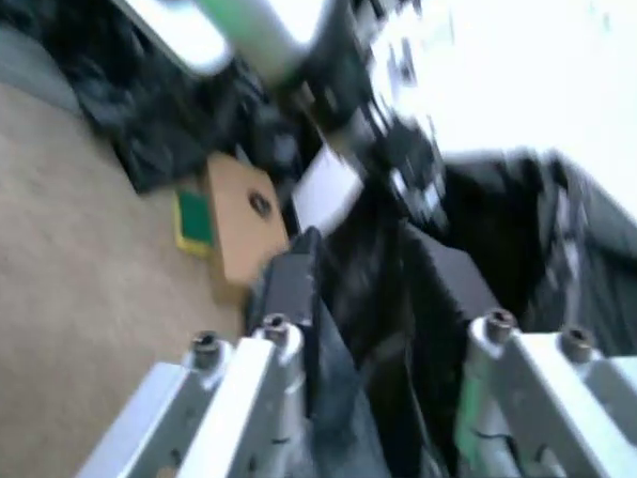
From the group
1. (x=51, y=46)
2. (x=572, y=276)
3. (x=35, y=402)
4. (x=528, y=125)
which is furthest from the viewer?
(x=51, y=46)

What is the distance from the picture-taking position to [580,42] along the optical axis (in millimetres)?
508

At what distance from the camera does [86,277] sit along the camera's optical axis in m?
0.530

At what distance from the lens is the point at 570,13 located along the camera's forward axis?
0.527 metres

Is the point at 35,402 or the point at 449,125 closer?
the point at 35,402

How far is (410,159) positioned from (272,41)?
4.65 inches

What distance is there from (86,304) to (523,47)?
2.468ft

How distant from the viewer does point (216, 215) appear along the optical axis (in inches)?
28.15

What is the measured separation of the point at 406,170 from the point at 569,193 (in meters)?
0.116

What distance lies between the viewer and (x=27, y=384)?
0.417 metres

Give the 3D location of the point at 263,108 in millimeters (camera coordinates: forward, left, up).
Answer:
(888, 140, 248)

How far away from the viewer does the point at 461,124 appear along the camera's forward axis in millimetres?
629

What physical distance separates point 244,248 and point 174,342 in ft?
0.658

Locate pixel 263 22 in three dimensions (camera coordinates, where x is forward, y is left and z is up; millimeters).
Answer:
(189, 30, 88)

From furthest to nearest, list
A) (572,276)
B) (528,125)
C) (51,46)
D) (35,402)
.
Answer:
(51,46), (528,125), (35,402), (572,276)

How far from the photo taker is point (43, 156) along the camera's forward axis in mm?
583

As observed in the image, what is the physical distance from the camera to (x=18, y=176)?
53.9 centimetres

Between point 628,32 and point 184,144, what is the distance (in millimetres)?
755

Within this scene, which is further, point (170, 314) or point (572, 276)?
point (170, 314)

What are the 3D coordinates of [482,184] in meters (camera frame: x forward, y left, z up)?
(0.267, -0.127, 0.032)

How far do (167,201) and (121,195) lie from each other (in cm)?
8.7

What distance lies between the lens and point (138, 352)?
52.7 cm

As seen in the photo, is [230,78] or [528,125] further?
[230,78]
